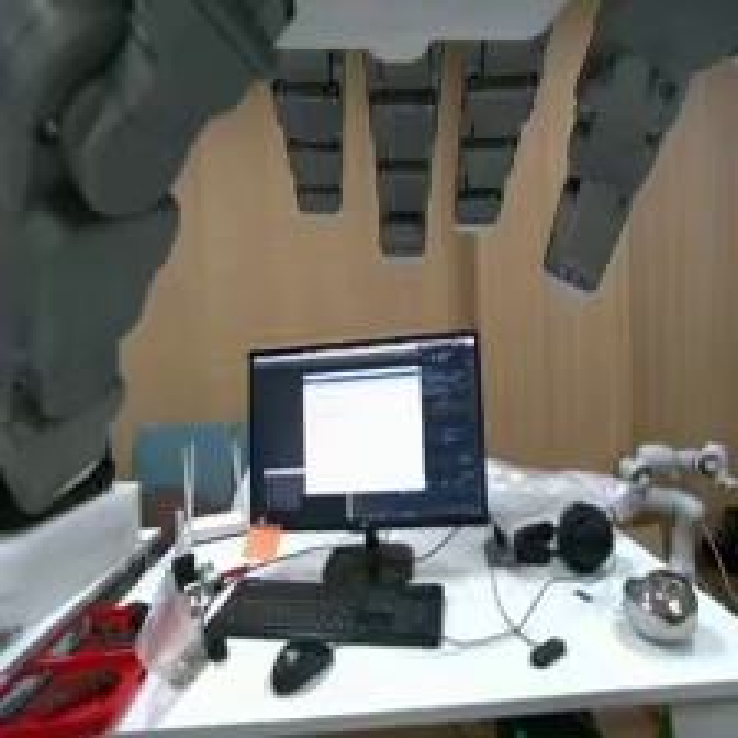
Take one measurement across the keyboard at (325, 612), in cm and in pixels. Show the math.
Real size: about 44.3 cm
Endpoints: (219, 610), (443, 615)
Apparent size = sqrt((443 - 219)^2 + (615 - 610)^2) = 224 px
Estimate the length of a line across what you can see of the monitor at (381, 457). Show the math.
Real size: about 53.4 cm
Endpoints: (252, 464), (483, 453)
Apparent size = sqrt((483 - 252)^2 + (464 - 453)^2) = 231 px
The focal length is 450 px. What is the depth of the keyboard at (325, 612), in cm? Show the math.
Distance from the camera = focal length * real size / apparent size = 450 * 44.3 / 224 = 89.0 cm
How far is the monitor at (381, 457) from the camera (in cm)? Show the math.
Distance from the camera = focal length * real size / apparent size = 450 * 53.4 / 231 = 104.0 cm
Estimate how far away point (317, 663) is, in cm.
72.5
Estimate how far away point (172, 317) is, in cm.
280.6
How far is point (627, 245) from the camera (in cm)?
252.6
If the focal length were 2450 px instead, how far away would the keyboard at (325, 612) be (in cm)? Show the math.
Distance from the camera = focal length * real size / apparent size = 2450 * 44.3 / 224 = 484.5 cm
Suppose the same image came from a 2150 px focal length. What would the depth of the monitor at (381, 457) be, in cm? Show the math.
Distance from the camera = focal length * real size / apparent size = 2150 * 53.4 / 231 = 497.0 cm
